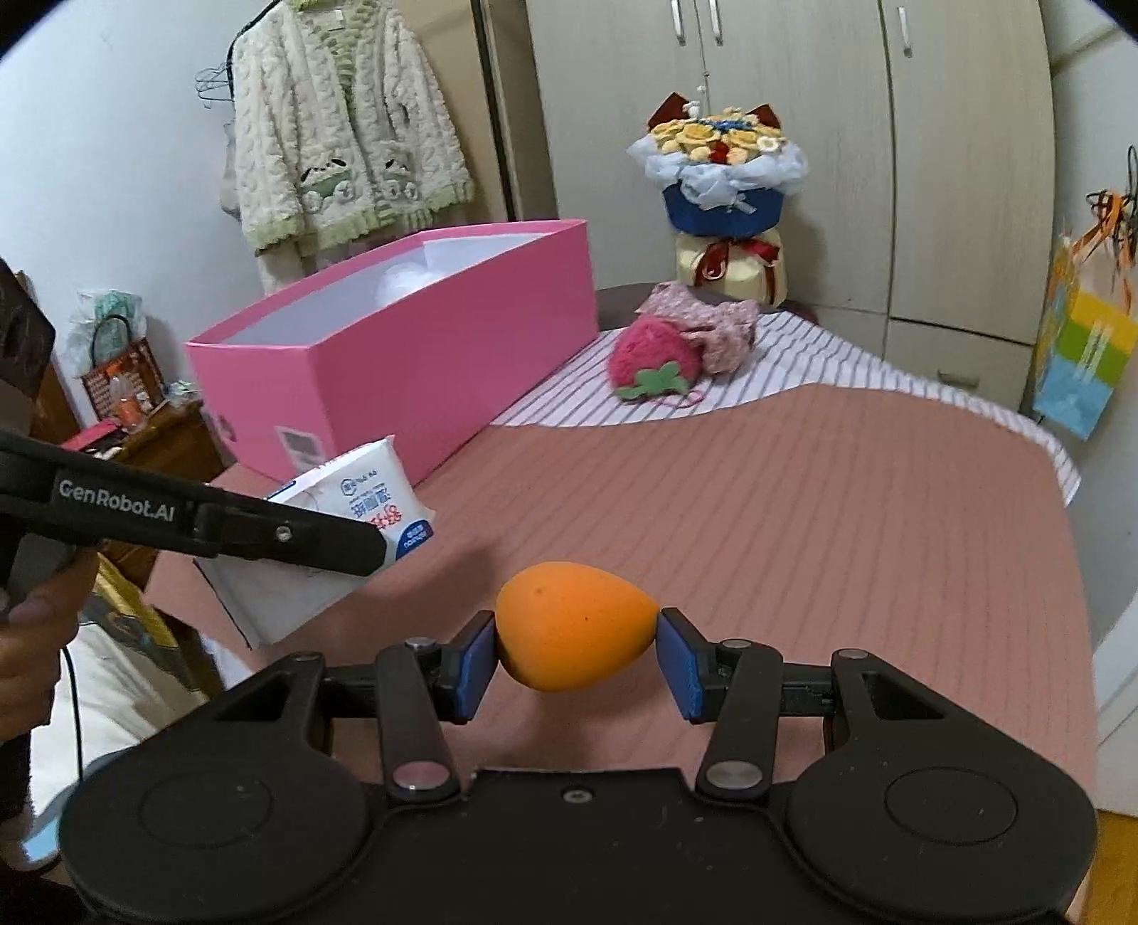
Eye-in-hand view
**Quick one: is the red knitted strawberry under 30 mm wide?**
nope

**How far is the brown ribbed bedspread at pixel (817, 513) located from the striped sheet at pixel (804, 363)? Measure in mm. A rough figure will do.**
187 mm

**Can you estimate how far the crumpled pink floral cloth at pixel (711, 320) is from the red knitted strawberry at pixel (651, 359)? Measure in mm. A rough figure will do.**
48 mm

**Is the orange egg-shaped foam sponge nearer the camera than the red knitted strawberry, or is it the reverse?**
the orange egg-shaped foam sponge

